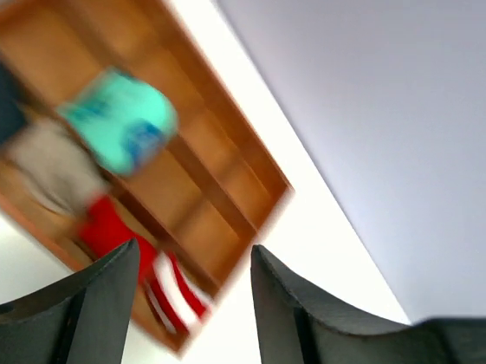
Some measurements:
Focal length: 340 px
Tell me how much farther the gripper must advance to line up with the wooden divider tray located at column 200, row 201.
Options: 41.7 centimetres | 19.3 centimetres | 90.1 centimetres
19.3 centimetres
